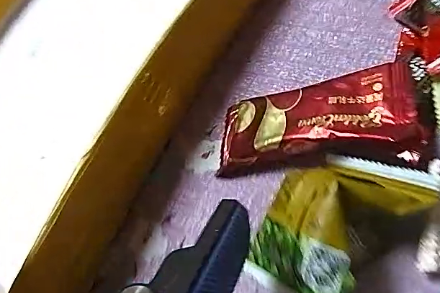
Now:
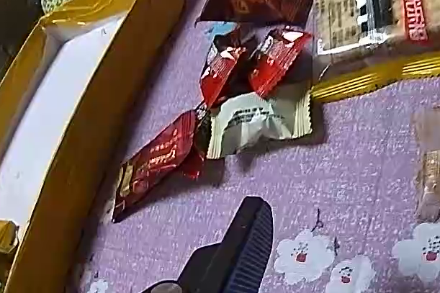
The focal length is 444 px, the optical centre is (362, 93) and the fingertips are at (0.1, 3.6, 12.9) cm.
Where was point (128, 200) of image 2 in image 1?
[264, 156]
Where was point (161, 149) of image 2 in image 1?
[348, 103]
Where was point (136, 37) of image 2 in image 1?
out of view
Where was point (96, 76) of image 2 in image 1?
out of view
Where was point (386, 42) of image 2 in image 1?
out of view
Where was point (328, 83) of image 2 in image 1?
out of view
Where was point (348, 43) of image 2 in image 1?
out of view
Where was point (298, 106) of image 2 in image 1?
out of view
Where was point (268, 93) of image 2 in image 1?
out of view
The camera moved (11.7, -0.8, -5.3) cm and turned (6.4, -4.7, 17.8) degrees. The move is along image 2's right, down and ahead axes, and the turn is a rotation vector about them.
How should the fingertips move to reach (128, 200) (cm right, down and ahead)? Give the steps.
In image 1: (264, 156)
Lens distortion: too large to triangulate
Depth by eye: about 21.7 cm
Right of the camera: about -13.0 cm
Down from the camera: about 5.9 cm
Offset = (right, down, depth) - fingertips = (-13.0, 5.9, 21.7) - (0.1, 3.6, 12.9) = (-13.1, 2.3, 8.8) cm
Between the fingers? no
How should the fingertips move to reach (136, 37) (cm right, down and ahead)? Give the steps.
In image 1: out of view, so can't triangulate
Depth by eye: about 29.3 cm
Right of the camera: about -16.5 cm
Down from the camera: about -4.1 cm
Offset = (right, down, depth) - fingertips = (-16.5, -4.1, 29.3) - (0.1, 3.6, 12.9) = (-16.6, -7.7, 16.4) cm
Between the fingers? no
